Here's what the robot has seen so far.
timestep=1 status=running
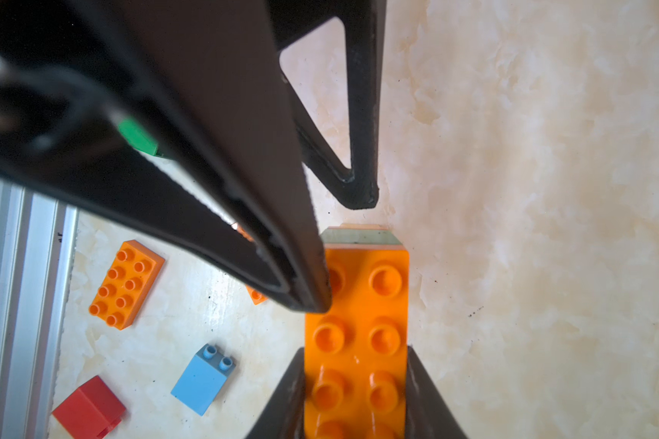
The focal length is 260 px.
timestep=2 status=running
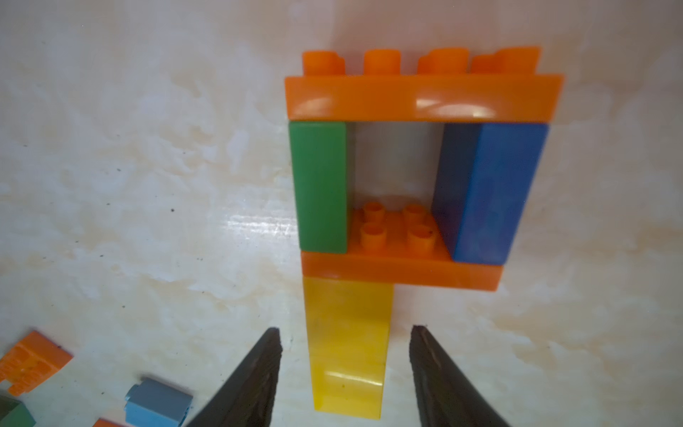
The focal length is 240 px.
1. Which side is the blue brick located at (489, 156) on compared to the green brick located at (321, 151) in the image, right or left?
right
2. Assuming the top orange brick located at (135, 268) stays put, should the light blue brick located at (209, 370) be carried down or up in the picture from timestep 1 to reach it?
up
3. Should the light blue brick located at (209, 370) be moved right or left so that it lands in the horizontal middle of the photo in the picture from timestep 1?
right
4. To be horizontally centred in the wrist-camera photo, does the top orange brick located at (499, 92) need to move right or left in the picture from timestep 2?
left
